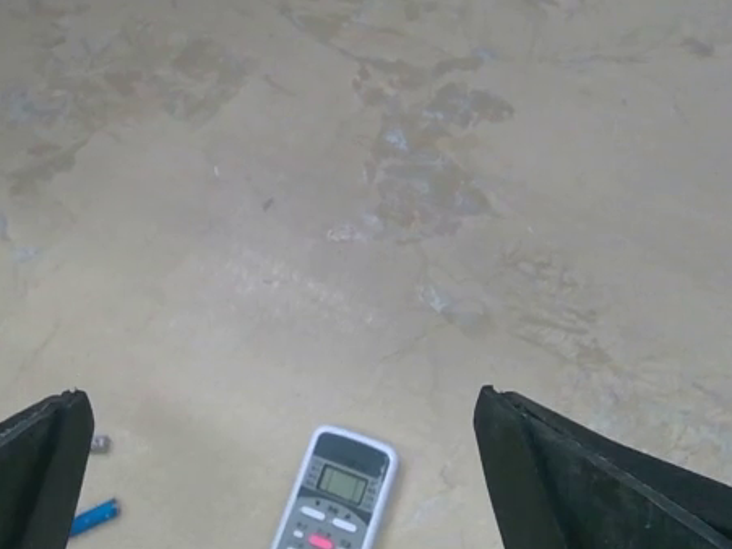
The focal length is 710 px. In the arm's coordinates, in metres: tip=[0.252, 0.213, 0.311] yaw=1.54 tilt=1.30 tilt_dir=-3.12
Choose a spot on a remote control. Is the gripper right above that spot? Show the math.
Remote control: at (323, 540)
Going straight down, the gripper lands at: (375, 531)
Error right in the picture: about -0.030 m
Error up in the picture: about -0.004 m
Picture right, in the arm's axes = (cos(yaw), sin(yaw)) = (cos(1.54), sin(1.54)) = (0.031, 1.000)
Picture up, in the arm's axes = (-sin(yaw), cos(yaw)) = (-1.000, 0.031)
Move = error right * picture right + error up * picture up = -0.030 * (0.031, 1.000) + (-0.004) * (-1.000, 0.031) = (0.003, -0.030) m
Goal = tip + move = (0.252, 0.213) + (0.003, -0.030) = (0.255, 0.183) m
Length of the move = sqrt(0.003^2 + (-0.030)^2) = 0.030 m
Lined up (within 0.02 m)? 0.030 >= 0.02, so no
